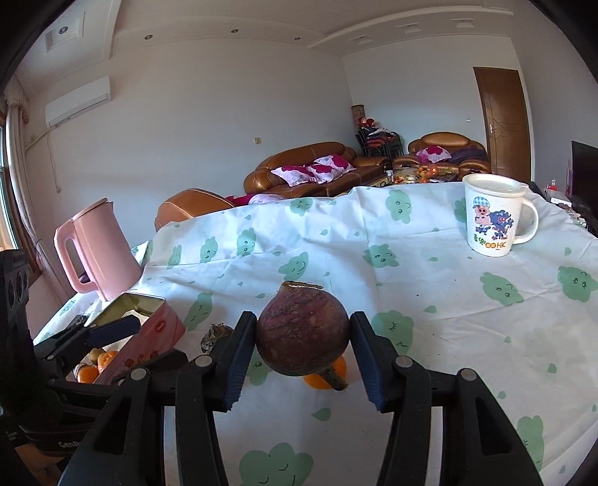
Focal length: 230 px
Interpolating halfway from the cartoon mug toward the dark purple-brown round fruit seen at (x=304, y=329), is the new point to the left or right of where you started? Format: JSON -> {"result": "left"}
To increase the gap between the cartoon mug and the orange fruit seen at (x=316, y=382) by moving only the cartoon mug, do I sweep it right or left in the image? Format: JSON -> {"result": "right"}
Trimming the picture from its right side, which would disappear sooner: the orange fruit seen at (x=316, y=382) or the pink kettle? Format: JSON -> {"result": "the orange fruit"}
From the camera's view, which of the two is not the rightmost: the dark purple-brown round fruit seen at (x=304, y=329) or the pink kettle? Format: JSON -> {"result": "the pink kettle"}
Would it be accurate to say the pink kettle is farther from the camera than the cartoon mug? Format: JSON -> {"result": "yes"}
